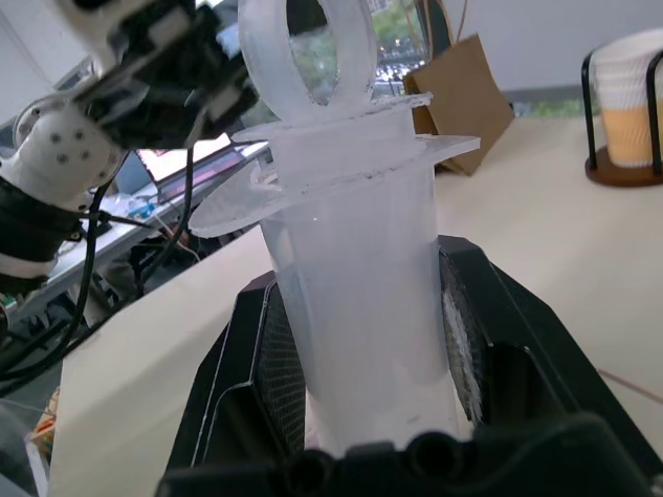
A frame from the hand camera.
The real-world distance between point (659, 394) and point (375, 341) is approximately 9.9 inches.
Looking at point (504, 282) and point (659, 394), the camera sits closer to point (504, 282).
The scene depth at point (418, 148) is 3.0 inches.
The camera is separated from point (375, 341) by 3.1 inches.
